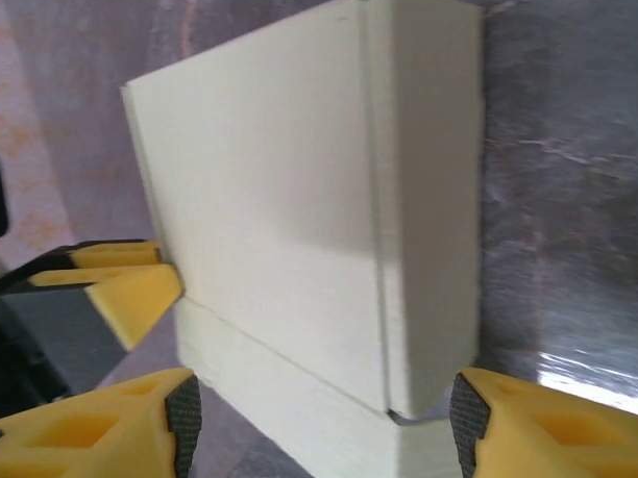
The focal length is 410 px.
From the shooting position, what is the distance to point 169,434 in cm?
7.9

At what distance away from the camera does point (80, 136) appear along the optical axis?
411 mm

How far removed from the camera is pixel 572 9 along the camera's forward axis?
8.9cm

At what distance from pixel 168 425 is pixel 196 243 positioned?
0.106 metres

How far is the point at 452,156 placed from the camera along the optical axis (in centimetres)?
10.2

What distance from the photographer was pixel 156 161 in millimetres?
186

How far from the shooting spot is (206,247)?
0.553 feet

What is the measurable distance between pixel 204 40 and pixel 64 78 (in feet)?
0.952

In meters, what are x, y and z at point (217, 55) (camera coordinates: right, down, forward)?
(-0.032, -0.058, 0.127)

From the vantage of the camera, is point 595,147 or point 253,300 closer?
point 595,147

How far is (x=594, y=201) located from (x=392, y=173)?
5.1 centimetres

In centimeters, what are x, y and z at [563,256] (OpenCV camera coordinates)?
(6.4, 0.5, 10.5)

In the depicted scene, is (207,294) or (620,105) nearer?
(620,105)

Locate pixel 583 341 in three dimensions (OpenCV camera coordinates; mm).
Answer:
(70, 27, 107)

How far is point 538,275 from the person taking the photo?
0.111 m

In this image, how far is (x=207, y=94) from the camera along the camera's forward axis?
137 mm

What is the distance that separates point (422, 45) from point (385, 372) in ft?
0.260

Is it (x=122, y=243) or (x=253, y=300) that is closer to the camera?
(x=253, y=300)

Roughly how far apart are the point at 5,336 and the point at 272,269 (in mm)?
137

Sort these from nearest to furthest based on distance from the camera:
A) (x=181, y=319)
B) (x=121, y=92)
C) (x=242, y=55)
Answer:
(x=242, y=55), (x=181, y=319), (x=121, y=92)

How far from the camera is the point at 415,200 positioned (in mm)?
93

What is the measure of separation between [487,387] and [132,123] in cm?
18.8

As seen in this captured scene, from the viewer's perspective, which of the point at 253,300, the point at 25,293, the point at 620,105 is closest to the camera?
the point at 620,105
